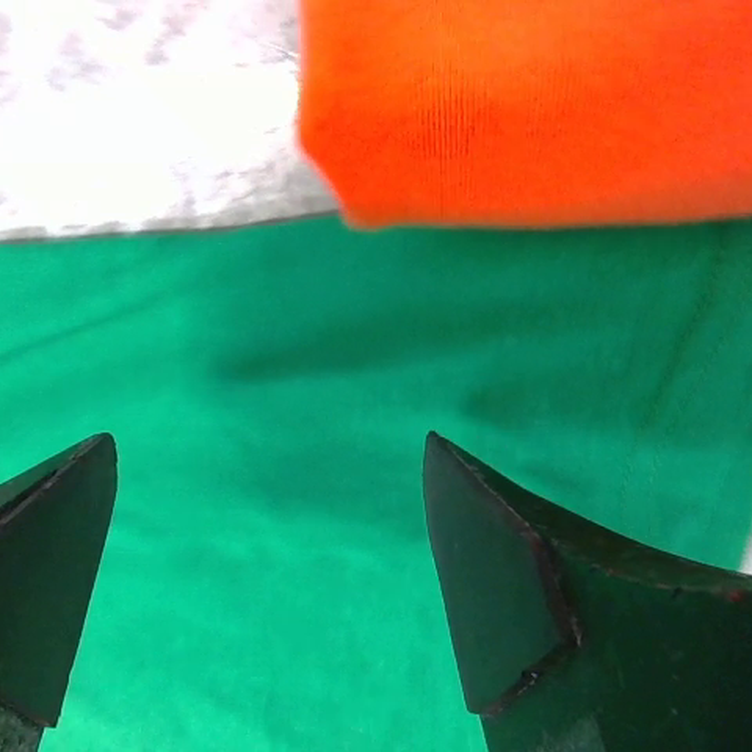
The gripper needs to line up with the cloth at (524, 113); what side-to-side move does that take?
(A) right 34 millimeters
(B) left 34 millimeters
A
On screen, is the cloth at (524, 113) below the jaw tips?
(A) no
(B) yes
A
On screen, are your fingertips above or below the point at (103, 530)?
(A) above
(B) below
A
